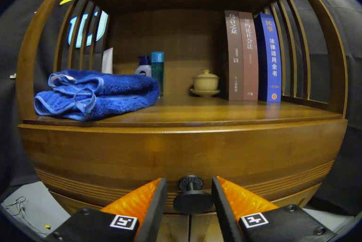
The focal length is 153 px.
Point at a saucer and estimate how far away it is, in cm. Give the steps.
Position in the image: (205, 93)
Endpoints: (191, 92), (217, 93)
Size in pixels = √((217 - 191)² + (93 - 92)²) = 26 px
Actual size ≈ 6.9 cm
Distance = focal length × actual size / size in pixels = 153 × 6.9 / 26 = 40.6 cm
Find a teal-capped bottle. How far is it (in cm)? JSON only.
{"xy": [157, 71], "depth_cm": 39.9}
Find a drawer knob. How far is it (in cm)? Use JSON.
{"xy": [191, 198], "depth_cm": 12.2}
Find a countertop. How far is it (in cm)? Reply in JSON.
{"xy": [213, 113], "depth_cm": 20.0}
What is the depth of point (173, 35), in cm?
44.5
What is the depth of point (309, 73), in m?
0.246
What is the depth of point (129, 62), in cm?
46.0
